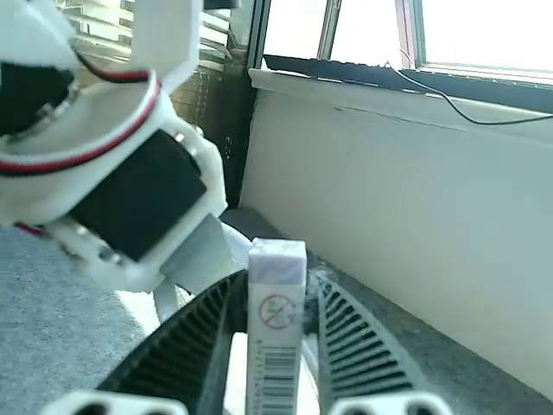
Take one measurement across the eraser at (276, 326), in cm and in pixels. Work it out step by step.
Real size: about 1.6 cm
Edge pixels: (247, 326), (301, 327)
Size in pixels = sqrt((301 - 247)^2 + (327 - 326)^2) = 54 px
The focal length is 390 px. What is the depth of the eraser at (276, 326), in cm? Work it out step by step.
Distance from the camera = focal length * real size / size in pixels = 390 * 1.6 / 54 = 11.6 cm
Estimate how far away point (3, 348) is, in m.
0.323
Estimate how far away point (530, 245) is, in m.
0.401
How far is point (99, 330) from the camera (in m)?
0.364
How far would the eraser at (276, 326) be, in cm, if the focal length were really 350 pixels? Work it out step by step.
Distance from the camera = focal length * real size / size in pixels = 350 * 1.6 / 54 = 10.4 cm
